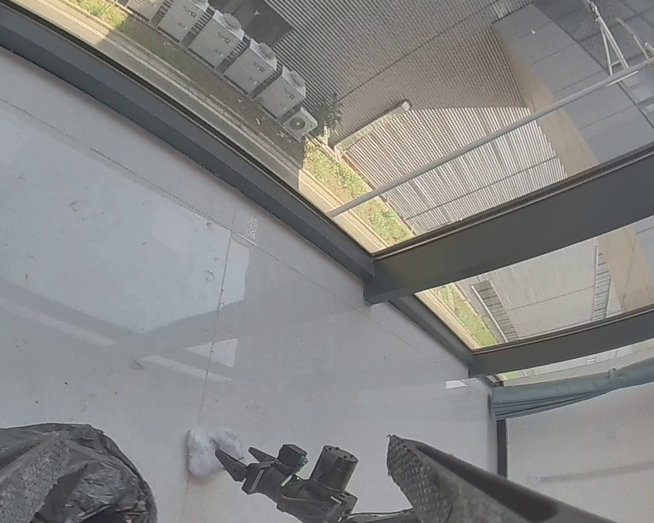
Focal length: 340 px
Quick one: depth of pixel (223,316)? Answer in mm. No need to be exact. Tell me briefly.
About 730 mm.
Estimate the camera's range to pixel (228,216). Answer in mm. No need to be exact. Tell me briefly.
Looks like 839 mm.
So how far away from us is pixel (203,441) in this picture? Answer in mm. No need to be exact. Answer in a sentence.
It's 561 mm away.
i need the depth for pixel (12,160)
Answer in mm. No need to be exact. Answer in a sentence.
It's roughly 411 mm from the lens.
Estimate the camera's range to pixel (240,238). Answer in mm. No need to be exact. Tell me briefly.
Looks like 851 mm.
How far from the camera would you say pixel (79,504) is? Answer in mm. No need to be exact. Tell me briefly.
207 mm from the camera.
